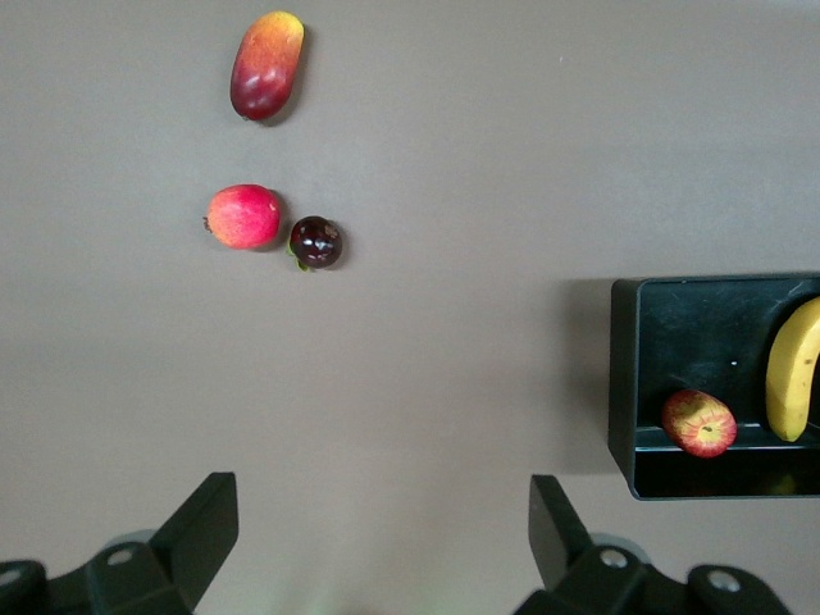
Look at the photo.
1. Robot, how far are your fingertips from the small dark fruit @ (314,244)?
42.8 cm.
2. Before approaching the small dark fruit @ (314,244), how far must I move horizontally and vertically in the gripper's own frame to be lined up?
Left 10.2 cm, up 10.5 cm.
